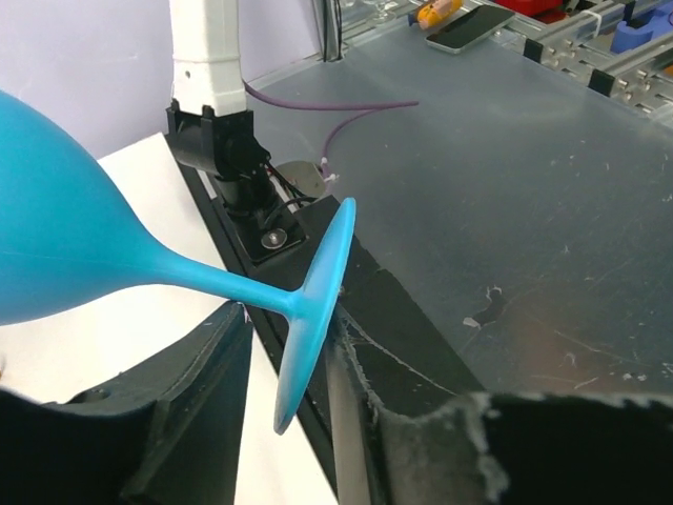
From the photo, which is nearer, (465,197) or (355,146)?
(465,197)

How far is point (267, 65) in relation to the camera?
77.2 cm

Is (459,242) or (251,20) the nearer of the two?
(459,242)

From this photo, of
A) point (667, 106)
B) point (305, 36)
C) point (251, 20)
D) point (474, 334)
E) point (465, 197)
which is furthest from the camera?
point (305, 36)

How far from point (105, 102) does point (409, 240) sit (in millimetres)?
532

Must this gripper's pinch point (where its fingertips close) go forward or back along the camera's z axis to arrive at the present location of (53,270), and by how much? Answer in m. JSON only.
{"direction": "back", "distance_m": 0.030}

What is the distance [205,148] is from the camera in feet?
1.454

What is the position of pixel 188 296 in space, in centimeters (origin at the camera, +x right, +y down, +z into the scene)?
(-16.6, 4.9, 49.9)

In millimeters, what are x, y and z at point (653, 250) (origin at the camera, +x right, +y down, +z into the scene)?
(297, -1, 451)

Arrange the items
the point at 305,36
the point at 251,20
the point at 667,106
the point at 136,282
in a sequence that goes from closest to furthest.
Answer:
the point at 136,282, the point at 667,106, the point at 251,20, the point at 305,36

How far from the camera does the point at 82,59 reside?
0.639 m

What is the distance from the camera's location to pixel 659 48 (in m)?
0.615

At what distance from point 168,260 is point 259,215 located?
1.328 feet

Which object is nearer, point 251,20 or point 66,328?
point 66,328

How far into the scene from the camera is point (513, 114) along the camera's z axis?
0.611 metres

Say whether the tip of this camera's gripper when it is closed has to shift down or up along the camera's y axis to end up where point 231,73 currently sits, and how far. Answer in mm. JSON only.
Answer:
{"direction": "up", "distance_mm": 189}

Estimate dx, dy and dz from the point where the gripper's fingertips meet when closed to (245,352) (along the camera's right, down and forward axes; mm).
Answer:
(-10, 12, -14)

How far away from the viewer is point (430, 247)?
490 mm

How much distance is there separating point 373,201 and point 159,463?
0.499 metres

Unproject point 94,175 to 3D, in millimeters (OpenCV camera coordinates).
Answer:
(-72, -23, 130)

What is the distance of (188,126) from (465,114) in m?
0.372

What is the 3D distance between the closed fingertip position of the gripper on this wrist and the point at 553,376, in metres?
0.317

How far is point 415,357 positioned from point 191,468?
0.353m

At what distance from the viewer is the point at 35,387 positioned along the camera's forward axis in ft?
1.470

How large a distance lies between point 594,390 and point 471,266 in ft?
0.492

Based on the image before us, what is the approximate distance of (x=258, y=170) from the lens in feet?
1.625

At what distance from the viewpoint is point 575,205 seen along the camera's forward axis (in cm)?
49.9
